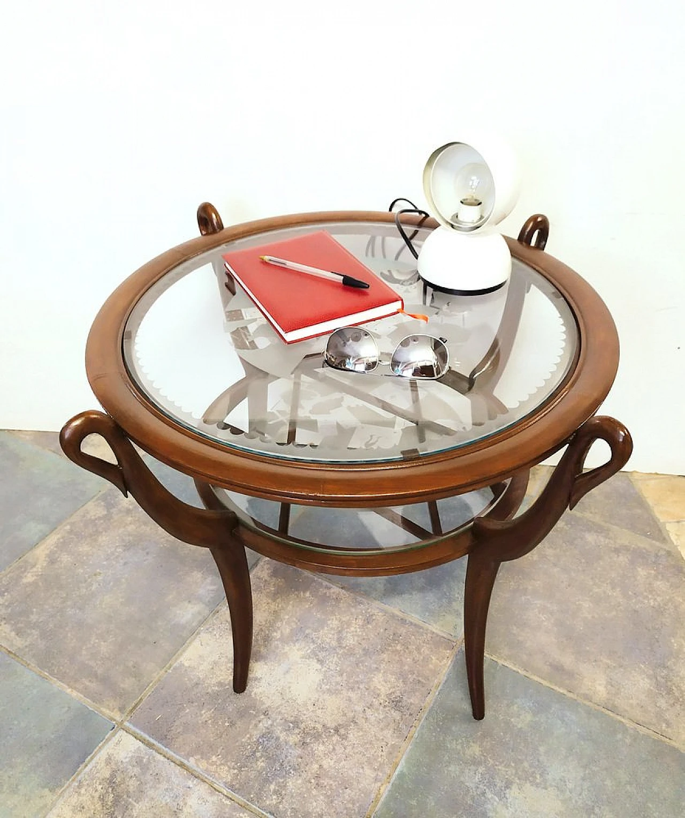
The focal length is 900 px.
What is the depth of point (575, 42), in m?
1.154
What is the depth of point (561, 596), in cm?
131.1
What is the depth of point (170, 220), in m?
1.404
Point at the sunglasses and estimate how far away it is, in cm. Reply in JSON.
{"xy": [401, 361], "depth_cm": 94.8}
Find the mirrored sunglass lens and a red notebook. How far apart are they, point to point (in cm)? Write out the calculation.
Mirrored sunglass lens: at (420, 358), depth ≈ 94.6 cm
Red notebook: at (310, 292), depth ≈ 103.7 cm
Difference in the image plane ≈ 14.4 cm
Depth difference = 103.7 - 94.6 = 9.1 cm
Total distance = √(difference in the image plane² + depth difference²) = √(14.4² + 9.1²) = 17.0 cm
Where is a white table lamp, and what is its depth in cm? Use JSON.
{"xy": [469, 217], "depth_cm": 103.9}
